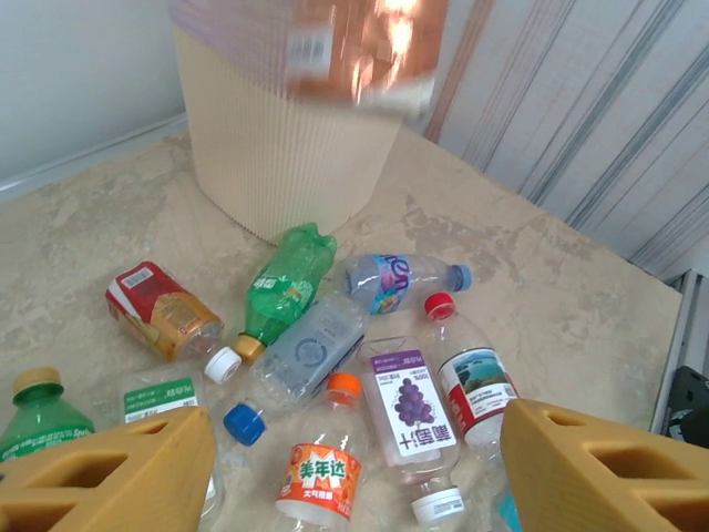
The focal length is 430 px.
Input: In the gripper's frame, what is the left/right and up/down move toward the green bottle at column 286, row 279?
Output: left 6.5 cm, down 12.8 cm
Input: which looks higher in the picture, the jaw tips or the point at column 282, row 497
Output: the jaw tips
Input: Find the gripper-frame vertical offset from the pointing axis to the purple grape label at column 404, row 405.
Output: down 20.9 cm
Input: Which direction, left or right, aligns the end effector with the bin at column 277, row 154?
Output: left
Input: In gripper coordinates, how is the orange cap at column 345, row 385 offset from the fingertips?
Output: left 0.7 cm, down 19.1 cm, forward 22.5 cm
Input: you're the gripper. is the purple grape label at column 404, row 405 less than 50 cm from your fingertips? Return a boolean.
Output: true
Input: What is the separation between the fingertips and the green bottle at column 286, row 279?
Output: approximately 33.5 cm
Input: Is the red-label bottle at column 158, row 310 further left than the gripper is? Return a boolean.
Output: true
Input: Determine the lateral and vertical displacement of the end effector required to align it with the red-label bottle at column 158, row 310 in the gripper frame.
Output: left 16.9 cm, down 13.0 cm
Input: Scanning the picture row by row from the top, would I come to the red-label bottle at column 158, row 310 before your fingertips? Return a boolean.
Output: true
